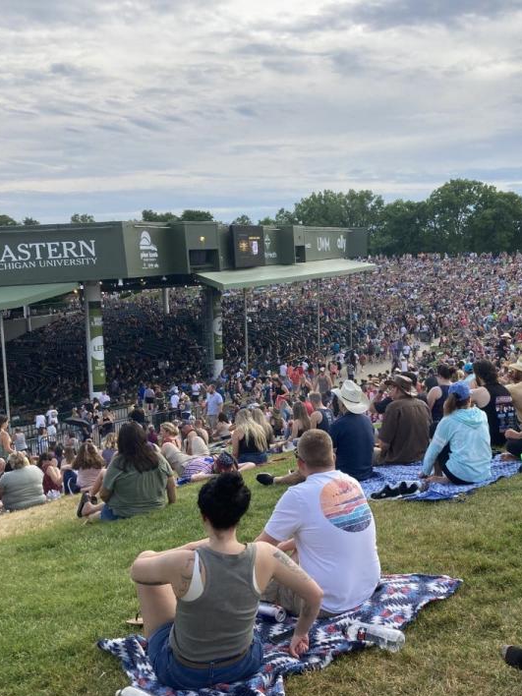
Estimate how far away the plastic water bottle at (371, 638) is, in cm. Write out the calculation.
Edge pixels: (346, 627), (404, 643)
True span ≈ 34.8 cm
Span in pixels = √((404 − 346)² + (643 − 627)²) = 60 px
Focal length ≈ 670 px
Depth = focal length × true span / span in pixels = 670 × 34.8 / 60 = 388.6 cm
